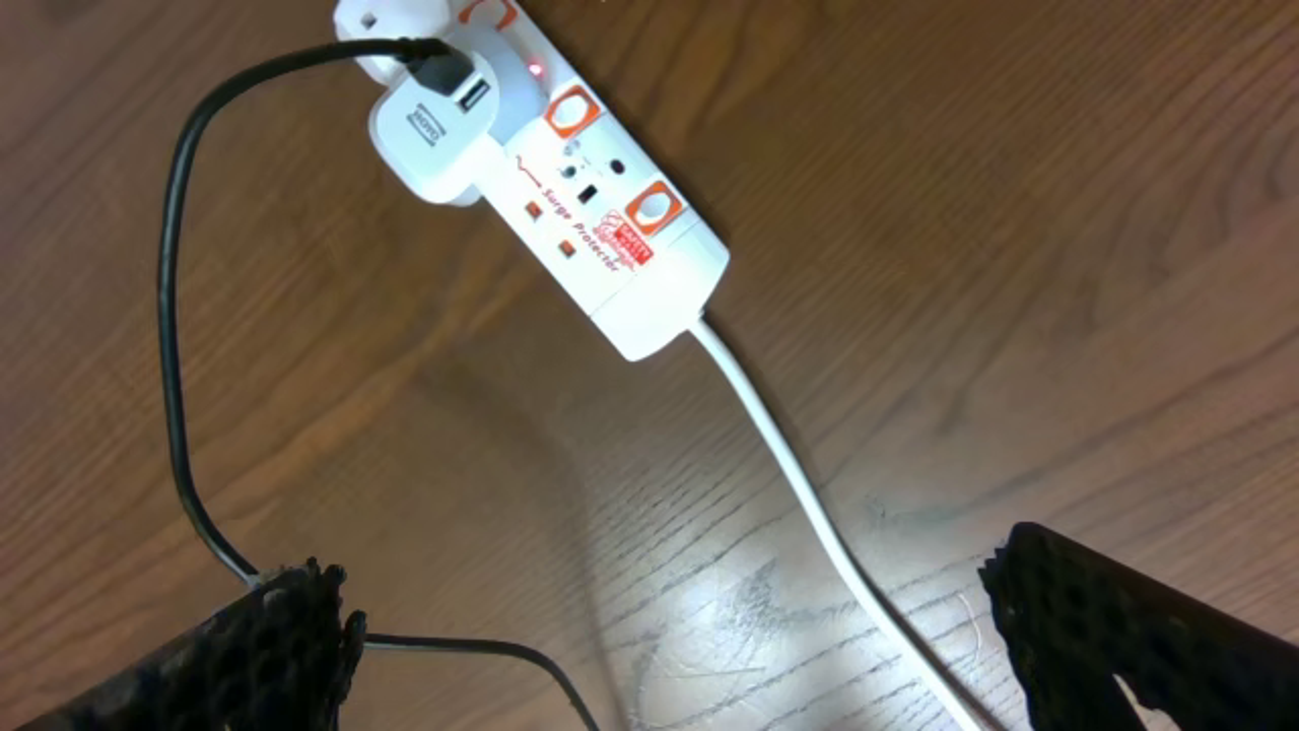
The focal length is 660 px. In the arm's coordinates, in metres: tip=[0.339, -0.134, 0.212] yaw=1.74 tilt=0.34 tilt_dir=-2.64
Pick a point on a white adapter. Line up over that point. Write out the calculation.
White adapter: at (520, 141)
Where the gripper would land: (700, 386)
Gap right in the image: about -0.076 m
Gap up in the image: about 0.108 m
Image right, in the arm's axes = (cos(yaw), sin(yaw)) = (cos(1.74), sin(1.74)) = (-0.168, 0.986)
Image up, in the arm's axes = (-sin(yaw), cos(yaw)) = (-0.986, -0.168)
Move = gap right * image right + gap up * image up = -0.076 * (-0.168, 0.986) + 0.108 * (-0.986, -0.168) = (-0.094, -0.093) m
Target = tip + move = (0.339, -0.134) + (-0.094, -0.093) = (0.245, -0.227) m
Length of the move = sqrt((-0.094)^2 + (-0.093)^2) = 0.132 m
Already lined up (within 0.02 m)? 0.132 >= 0.02, so no
